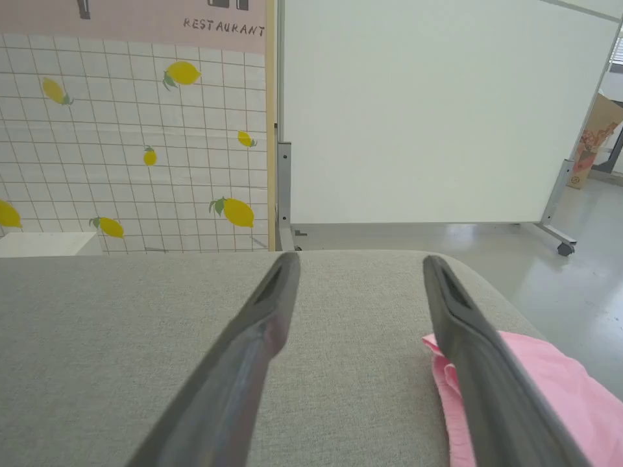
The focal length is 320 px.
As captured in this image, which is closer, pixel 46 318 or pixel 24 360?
pixel 24 360

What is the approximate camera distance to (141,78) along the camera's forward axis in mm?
772

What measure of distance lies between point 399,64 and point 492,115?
0.393 m

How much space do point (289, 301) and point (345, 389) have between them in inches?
8.21

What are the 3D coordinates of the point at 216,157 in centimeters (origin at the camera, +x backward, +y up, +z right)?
(-87.1, 19.9, -24.5)

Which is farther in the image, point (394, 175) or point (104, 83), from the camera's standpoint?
point (394, 175)

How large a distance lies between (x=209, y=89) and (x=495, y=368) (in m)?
0.867

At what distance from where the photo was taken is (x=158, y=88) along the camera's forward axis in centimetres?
78.5

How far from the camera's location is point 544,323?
886 mm

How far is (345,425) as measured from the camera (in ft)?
0.788

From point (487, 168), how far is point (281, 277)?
1.281 m

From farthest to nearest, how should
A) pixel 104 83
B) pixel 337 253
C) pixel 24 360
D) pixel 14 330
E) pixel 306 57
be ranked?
pixel 306 57 → pixel 104 83 → pixel 337 253 → pixel 14 330 → pixel 24 360

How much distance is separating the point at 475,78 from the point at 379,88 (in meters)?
0.331

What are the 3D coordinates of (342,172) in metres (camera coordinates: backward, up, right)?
(-1.102, 0.209, 0.111)

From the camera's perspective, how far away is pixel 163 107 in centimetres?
80.6

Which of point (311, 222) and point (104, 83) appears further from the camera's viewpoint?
point (311, 222)

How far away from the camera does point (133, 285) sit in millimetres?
385

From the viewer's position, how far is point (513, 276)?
1.099 metres

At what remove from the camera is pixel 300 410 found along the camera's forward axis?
9.83 inches

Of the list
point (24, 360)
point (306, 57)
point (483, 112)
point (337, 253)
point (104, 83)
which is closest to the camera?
point (24, 360)

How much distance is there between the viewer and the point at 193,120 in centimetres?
82.5

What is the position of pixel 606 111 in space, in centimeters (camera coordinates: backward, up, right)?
(-178.8, 78.6, 187.8)

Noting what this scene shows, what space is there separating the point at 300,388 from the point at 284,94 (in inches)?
35.05
